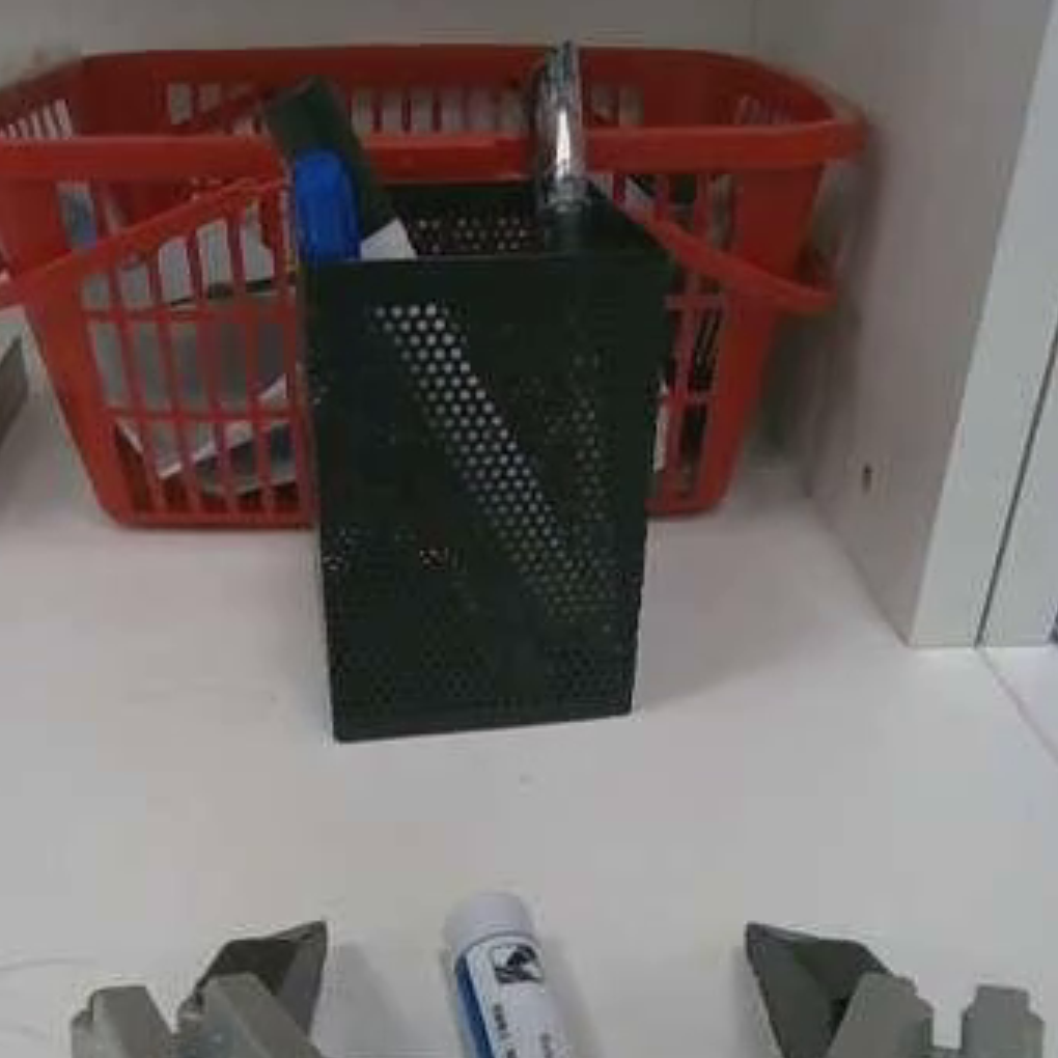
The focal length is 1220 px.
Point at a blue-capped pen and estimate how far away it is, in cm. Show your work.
Position in the image: (325, 210)
Endpoints: (318, 149), (333, 260)
Size in pixels = √((333 − 318)² + (260 − 149)²) = 112 px
Physical size ≈ 1.9 cm
Distance from the camera = focal length × physical size / size in pixels = 1220 × 1.9 / 112 = 20.7 cm
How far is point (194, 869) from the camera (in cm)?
24.7
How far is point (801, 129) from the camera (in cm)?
30.1
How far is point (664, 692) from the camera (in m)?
0.299
